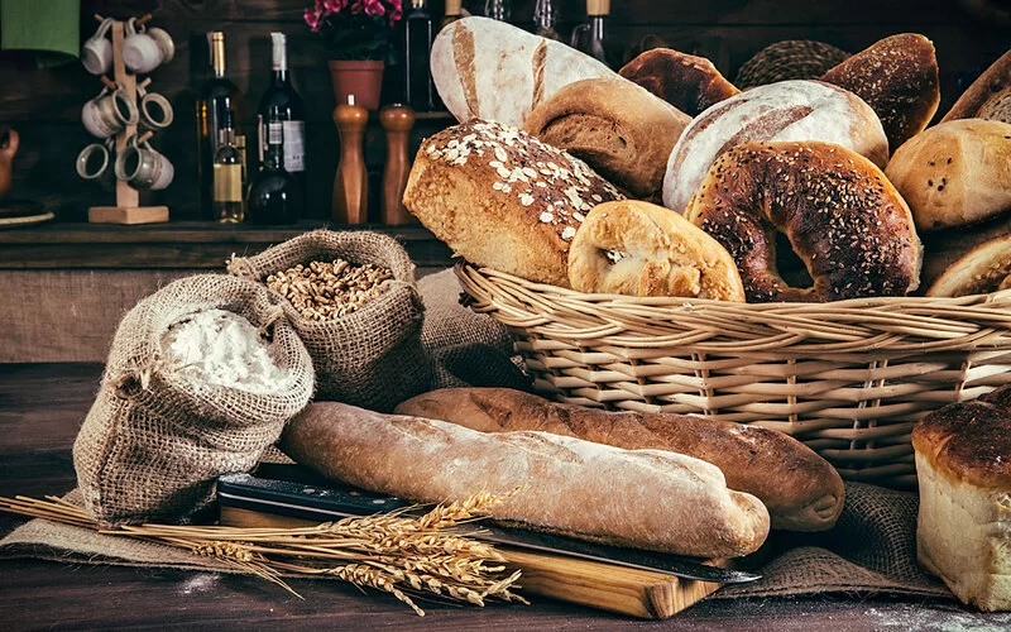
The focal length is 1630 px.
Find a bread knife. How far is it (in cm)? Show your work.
Position in the image: (513, 537)
Edges: (217, 484), (756, 579)
Apparent span = √((756 - 217)² + (579 - 484)²) = 547 px
True span ≈ 32.5 cm
Depth = focal length · true span / apparent span = 1630 · 32.5 / 547 = 96.8 cm
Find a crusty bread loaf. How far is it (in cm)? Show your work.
Position in the image: (535, 478)
Edges: (284, 429), (766, 523)
Apparent span = √((766 - 284)² + (523 - 429)²) = 491 px
True span ≈ 28.1 cm
Depth = focal length · true span / apparent span = 1630 · 28.1 / 491 = 93.3 cm
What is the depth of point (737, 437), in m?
0.98
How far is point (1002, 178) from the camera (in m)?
1.07
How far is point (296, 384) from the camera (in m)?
1.04
